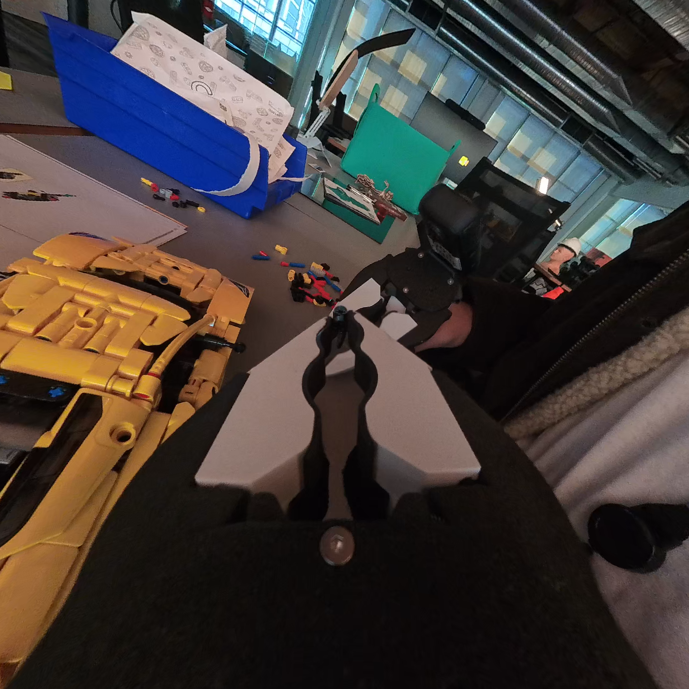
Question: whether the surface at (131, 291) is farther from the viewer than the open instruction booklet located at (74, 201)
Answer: No.

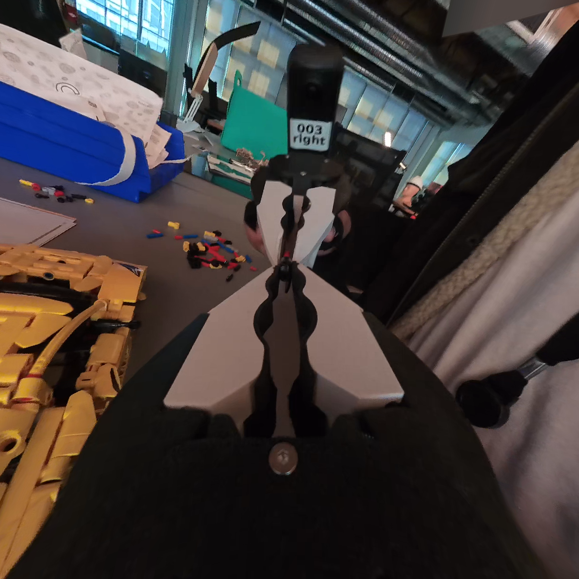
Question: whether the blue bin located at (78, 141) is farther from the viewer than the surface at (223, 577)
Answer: Yes.

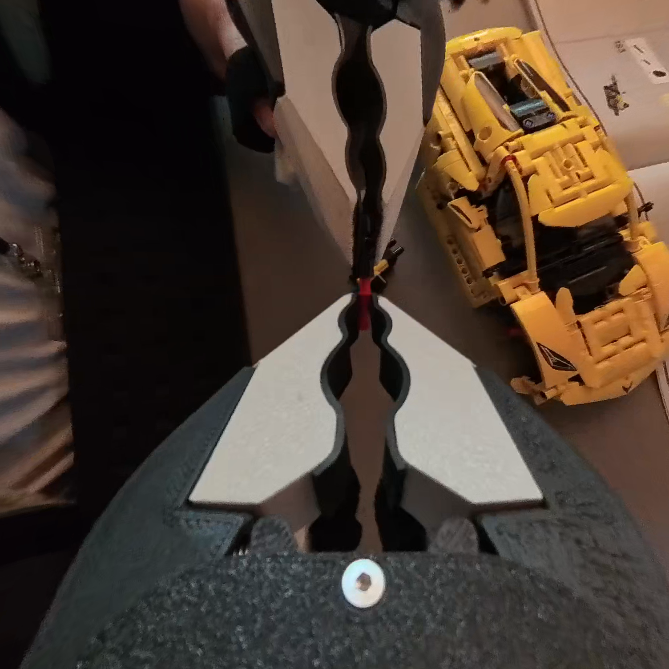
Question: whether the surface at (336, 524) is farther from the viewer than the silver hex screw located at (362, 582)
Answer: Yes.

